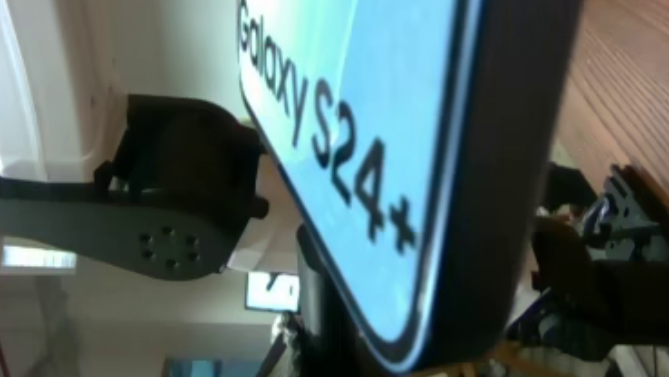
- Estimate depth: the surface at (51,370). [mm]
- The surface at (51,370) sits about 3487 mm away.
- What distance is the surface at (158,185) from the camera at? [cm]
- The camera is 30.6 cm from the surface at (158,185).
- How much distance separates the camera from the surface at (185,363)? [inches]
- The depth is 145.8 in.
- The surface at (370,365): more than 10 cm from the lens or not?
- no
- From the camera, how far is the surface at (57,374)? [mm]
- It's about 3514 mm away.
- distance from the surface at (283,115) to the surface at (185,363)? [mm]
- About 3892 mm, straight-line.
